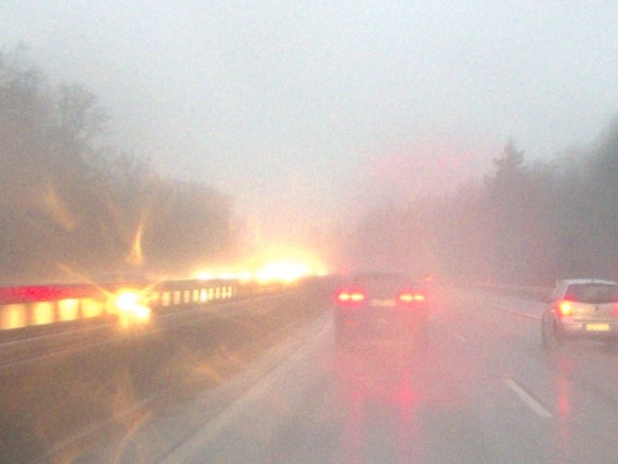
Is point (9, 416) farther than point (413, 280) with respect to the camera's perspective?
No

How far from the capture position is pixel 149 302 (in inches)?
964

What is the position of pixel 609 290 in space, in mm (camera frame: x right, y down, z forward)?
(6049, 1120, 29266)

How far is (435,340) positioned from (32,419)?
1637 centimetres

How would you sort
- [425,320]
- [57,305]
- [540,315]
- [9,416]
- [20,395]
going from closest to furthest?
[9,416], [20,395], [57,305], [425,320], [540,315]

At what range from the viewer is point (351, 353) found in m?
27.3

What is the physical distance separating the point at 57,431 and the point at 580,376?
751 inches

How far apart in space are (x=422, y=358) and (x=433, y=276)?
1.47 m

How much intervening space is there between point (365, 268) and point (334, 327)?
3.94ft

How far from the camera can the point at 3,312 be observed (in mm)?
15488

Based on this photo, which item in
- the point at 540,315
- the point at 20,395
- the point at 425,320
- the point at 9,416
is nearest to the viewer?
the point at 9,416

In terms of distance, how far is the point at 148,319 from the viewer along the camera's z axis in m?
24.7

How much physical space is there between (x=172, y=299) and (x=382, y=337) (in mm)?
3912

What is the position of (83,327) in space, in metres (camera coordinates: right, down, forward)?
(-2.92, 1.19, 19.53)

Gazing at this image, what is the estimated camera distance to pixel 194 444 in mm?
13362

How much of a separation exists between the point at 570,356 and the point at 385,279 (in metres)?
4.47

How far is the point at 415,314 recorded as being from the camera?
89.9ft

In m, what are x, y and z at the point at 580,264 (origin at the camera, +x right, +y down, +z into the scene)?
(5.43, 0.61, 29.19)

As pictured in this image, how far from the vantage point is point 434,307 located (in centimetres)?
2709

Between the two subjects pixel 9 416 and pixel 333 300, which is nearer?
pixel 9 416

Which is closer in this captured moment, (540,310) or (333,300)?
(333,300)

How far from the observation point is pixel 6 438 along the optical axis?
10.7 meters

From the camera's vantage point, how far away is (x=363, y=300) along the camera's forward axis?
27.3 meters
